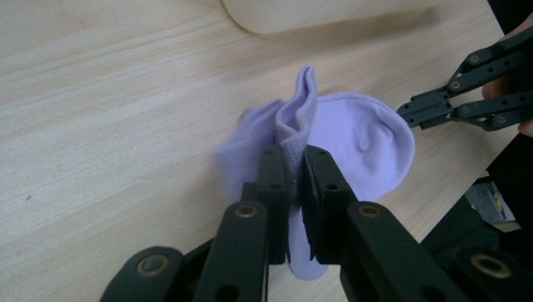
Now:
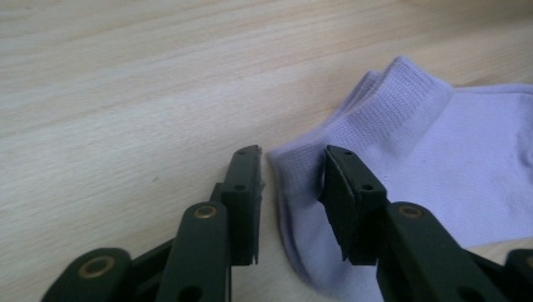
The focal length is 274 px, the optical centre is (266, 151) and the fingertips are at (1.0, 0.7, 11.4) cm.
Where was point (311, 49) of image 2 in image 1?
[168, 82]
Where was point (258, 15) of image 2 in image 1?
[119, 59]
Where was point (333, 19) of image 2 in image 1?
[188, 56]
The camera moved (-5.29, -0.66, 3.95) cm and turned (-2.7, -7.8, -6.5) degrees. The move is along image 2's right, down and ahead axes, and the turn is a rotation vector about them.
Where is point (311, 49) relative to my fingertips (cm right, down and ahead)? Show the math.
Match in image 1: (168, 82)
Lens distortion: small
Corrected for the turn = (168, 82) rotated by (2.7, 7.8, 6.5) degrees = (216, 62)
Shift in x = 216 - 311 = -95 px
Pixels from centre = 216 - 266 = -50 px
Depth = (focal length * move right - pixels from centre * move ahead) / shift = (274 * (-5.29) - (-50) * 3.95) / (-95) = (-1449.46 - (-197.5)) / (-95) = -1251.96 / (-95) = 13.2 cm
Right of the camera = (x - centre x) * depth / focal length = (311 - 266) * 13.2 / 274 = 2.2 cm
Down from the camera = (y - centre y) * depth / focal length = (49 - 151) * 13.2 / 274 = -4.9 cm
From the fingertips = (right, down, depth) - fingertips = (2.2, -4.9, 13.2) - (1.0, 0.7, 11.4) = (1.2, -5.6, 1.8) cm
Between the fingers? no
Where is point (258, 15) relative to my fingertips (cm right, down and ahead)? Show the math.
Match in image 1: (119, 59)
Lens distortion: small
Corrected for the turn = (119, 59) rotated by (2.7, 7.8, 6.5) degrees = (173, 37)
Shift in x = 173 - 258 = -85 px
Pixels from centre = 173 - 266 = -93 px
Depth = (focal length * move right - pixels from centre * move ahead) / shift = (274 * (-5.29) - (-93) * 3.95) / (-85) = (-1449.46 - (-367.35)) / (-85) = -1082.11 / (-85) = 12.7 cm
Right of the camera = (x - centre x) * depth / focal length = (258 - 266) * 12.7 / 274 = -0.4 cm
Down from the camera = (y - centre y) * depth / focal length = (15 - 151) * 12.7 / 274 = -6.3 cm
From the fingertips = (right, down, depth) - fingertips = (-0.4, -6.3, 12.7) - (1.0, 0.7, 11.4) = (-1.4, -7.0, 1.3) cm
Between the fingers? no
